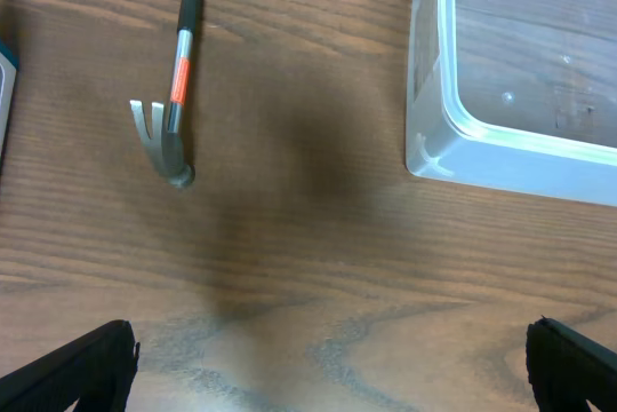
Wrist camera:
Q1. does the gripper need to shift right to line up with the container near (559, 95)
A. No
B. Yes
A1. B

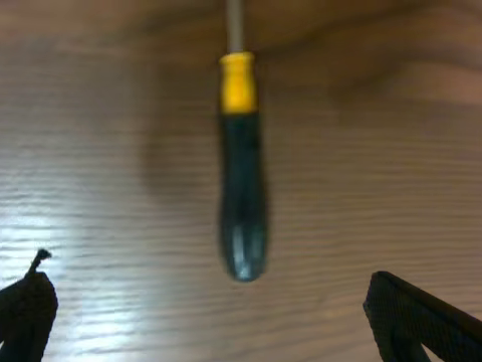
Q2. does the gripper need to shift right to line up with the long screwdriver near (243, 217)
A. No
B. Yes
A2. B

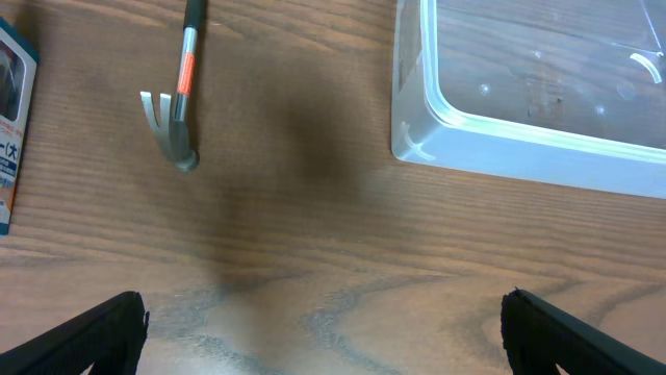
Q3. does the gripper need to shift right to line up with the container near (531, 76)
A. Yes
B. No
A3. A

